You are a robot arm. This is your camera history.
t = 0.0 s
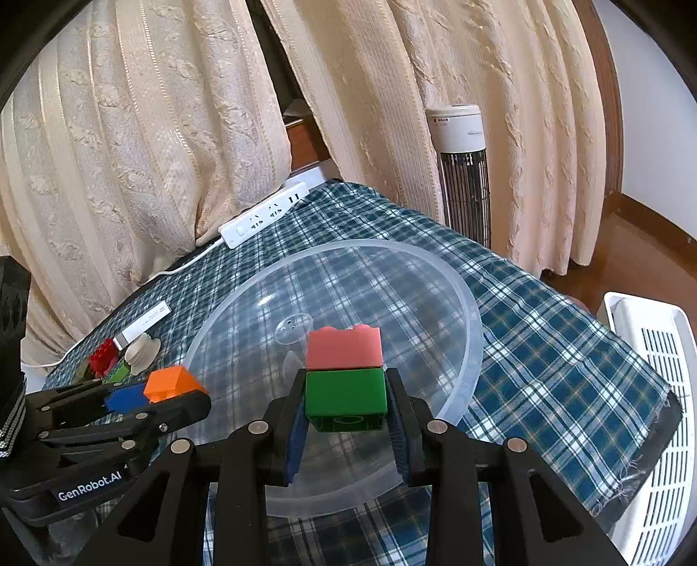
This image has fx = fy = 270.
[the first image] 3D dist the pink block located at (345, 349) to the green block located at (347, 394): 2.0 cm
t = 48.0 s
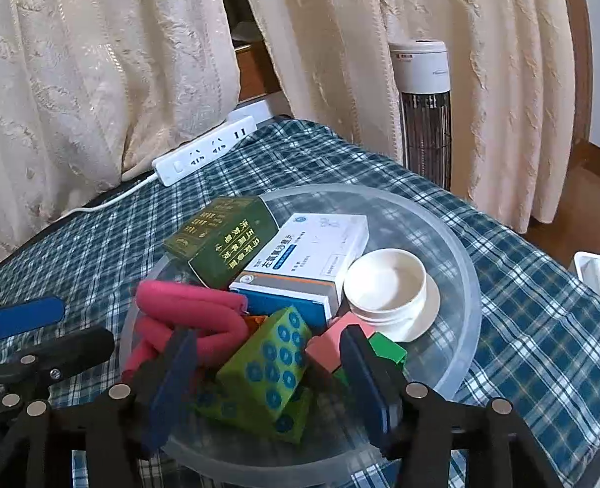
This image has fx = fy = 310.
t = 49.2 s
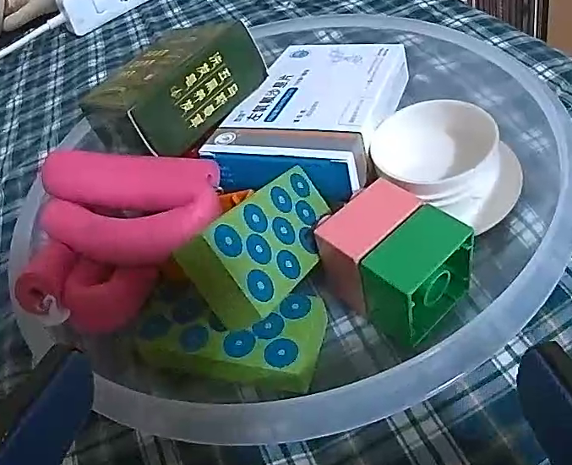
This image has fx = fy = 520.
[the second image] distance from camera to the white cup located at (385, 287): 18.3 cm
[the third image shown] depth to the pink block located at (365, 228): 15.7 cm
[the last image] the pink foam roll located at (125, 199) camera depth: 17.4 cm
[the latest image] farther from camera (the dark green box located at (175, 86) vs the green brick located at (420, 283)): The dark green box
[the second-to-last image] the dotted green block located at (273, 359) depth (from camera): 12.6 cm
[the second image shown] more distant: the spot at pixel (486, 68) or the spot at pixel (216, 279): The spot at pixel (486, 68)
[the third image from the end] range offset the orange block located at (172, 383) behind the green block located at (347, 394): 2.6 cm
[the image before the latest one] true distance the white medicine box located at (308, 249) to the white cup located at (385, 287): 5.5 cm
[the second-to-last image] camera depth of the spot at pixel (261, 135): 48.1 cm
